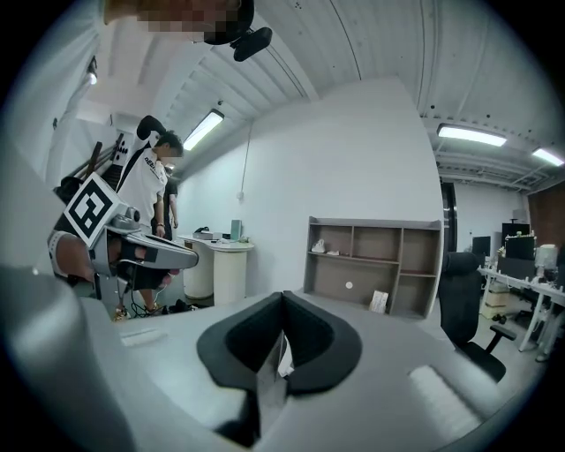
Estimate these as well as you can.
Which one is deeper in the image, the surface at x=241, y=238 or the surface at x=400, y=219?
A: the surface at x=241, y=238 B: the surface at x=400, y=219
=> A
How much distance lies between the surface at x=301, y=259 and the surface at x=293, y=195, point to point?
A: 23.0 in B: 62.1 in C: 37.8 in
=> A
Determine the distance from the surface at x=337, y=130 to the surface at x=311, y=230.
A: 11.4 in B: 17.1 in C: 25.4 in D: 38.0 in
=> D
